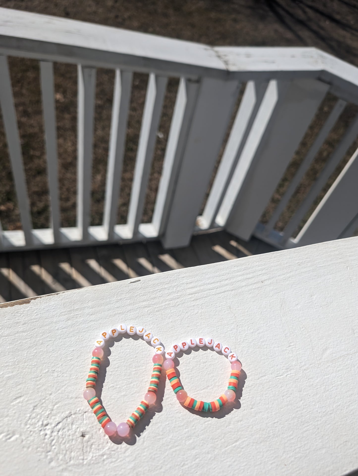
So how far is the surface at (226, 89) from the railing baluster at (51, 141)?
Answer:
1.9 ft
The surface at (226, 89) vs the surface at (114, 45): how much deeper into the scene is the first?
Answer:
1.0 ft
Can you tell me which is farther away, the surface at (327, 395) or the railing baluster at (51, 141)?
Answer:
The railing baluster at (51, 141)
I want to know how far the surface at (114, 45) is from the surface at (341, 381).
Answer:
3.2 ft
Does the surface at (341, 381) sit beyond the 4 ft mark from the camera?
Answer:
No
